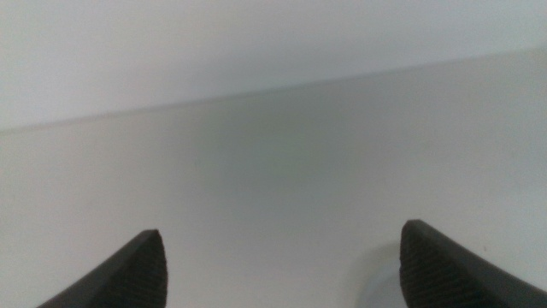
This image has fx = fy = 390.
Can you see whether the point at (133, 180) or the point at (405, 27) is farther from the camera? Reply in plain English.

Probably the point at (405, 27).

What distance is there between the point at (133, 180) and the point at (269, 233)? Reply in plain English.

Straight line: 8.2 inches.

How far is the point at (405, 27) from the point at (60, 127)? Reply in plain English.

22.6 inches or so.

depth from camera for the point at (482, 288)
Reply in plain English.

That's 3.1 inches.

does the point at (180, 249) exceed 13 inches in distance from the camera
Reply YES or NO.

YES.

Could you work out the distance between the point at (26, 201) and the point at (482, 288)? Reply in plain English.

Around 22.6 inches, point to point.

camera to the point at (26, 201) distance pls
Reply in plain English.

I'd say 20.3 inches.

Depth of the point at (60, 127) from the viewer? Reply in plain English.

23.6 inches.

